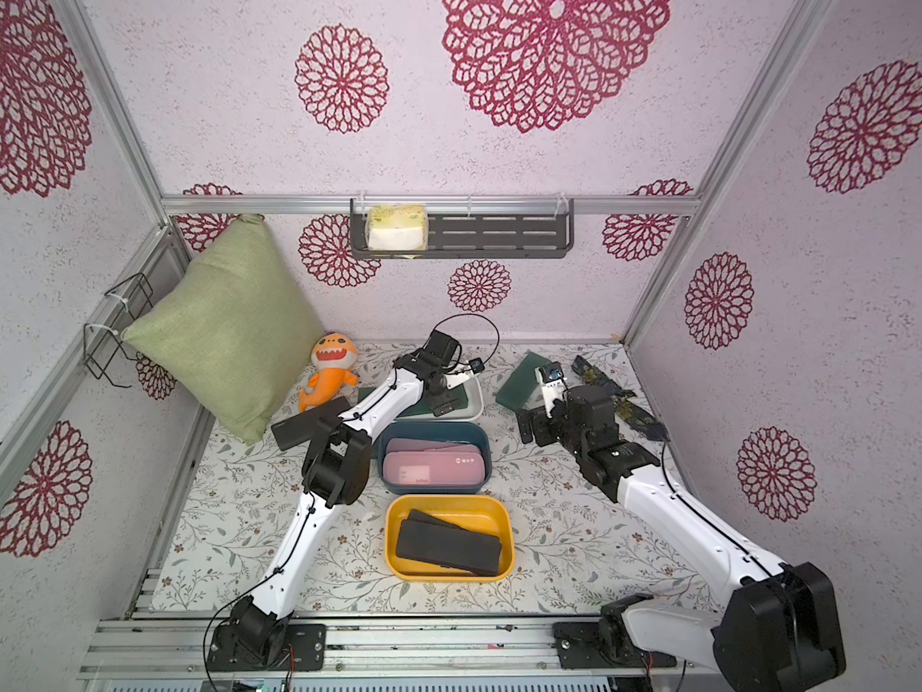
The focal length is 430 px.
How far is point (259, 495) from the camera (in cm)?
94.6
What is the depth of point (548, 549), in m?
0.868
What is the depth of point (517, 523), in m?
0.908
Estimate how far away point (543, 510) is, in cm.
91.9
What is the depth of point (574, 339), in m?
1.278
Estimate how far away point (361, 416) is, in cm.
68.0
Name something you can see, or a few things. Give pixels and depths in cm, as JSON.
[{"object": "green square pillow", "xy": [231, 322], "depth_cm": 59.3}, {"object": "yellow storage box", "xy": [430, 537], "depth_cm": 83.4}]
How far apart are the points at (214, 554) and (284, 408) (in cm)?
37.2
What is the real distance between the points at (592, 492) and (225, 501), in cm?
80.7
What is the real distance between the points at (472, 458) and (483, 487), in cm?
7.5
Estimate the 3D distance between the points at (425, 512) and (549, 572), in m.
0.268
